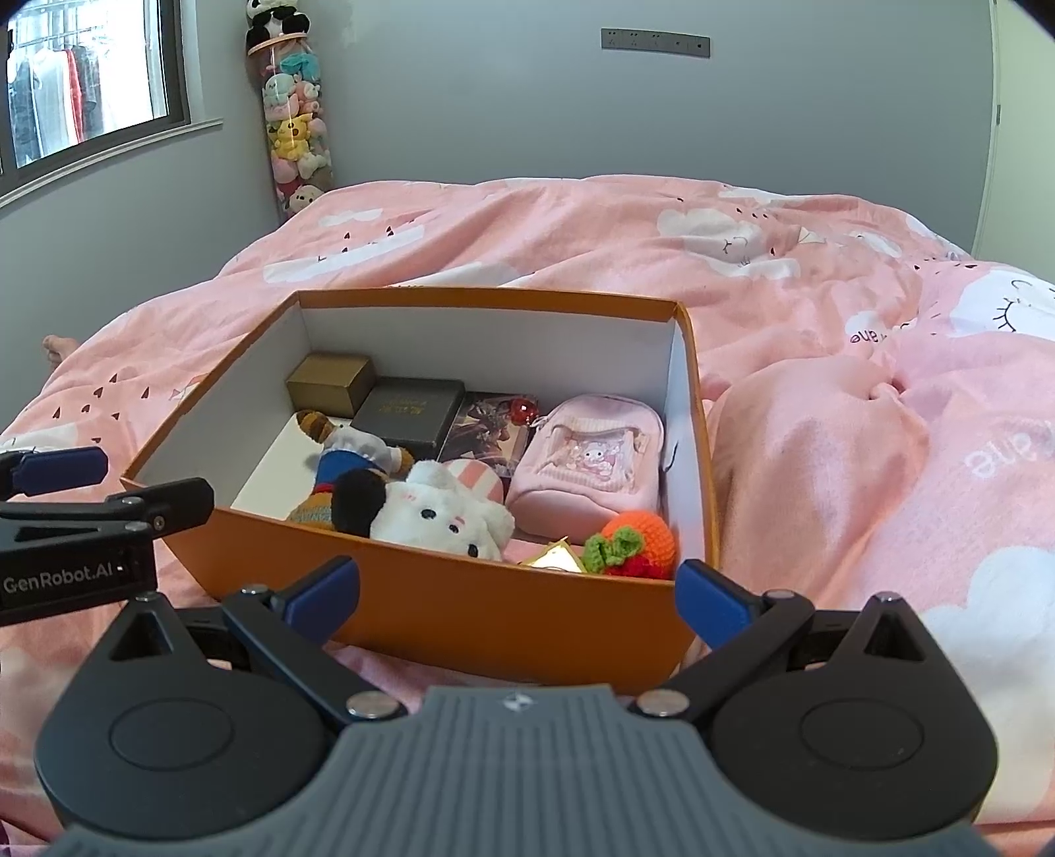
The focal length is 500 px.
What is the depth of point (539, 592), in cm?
17.0
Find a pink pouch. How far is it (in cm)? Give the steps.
Location: (587, 465)
Edge pixels: (519, 463), (658, 474)
Size in the image = √((658 − 519)² + (474 − 463)²) = 139 px
Actual size ≈ 8.7 cm
Depth = focal length × actual size ÷ size in the image = 500 × 8.7 ÷ 139 = 31.3 cm
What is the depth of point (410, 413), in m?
0.358
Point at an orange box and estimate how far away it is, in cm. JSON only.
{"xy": [518, 623], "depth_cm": 18.5}
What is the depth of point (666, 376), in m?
0.335
